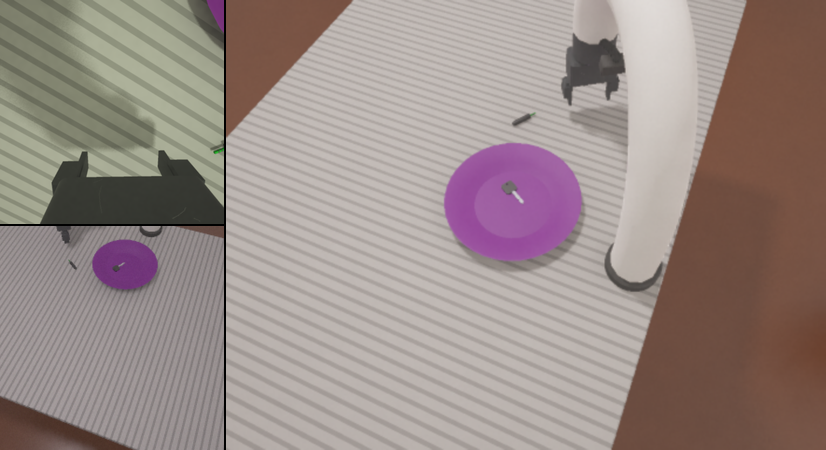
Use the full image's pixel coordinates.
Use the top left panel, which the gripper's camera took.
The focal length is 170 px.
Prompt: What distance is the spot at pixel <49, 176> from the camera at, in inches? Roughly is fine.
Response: roughly 8 inches

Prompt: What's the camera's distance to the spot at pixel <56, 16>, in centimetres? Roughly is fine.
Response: roughly 16 centimetres

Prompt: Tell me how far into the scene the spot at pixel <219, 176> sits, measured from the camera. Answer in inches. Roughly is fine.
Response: roughly 8 inches

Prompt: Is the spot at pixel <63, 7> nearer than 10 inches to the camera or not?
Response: yep

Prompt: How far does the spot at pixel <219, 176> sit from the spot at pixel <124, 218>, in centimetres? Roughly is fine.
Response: roughly 18 centimetres

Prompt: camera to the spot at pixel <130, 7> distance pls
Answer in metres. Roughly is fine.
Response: roughly 0.16 metres

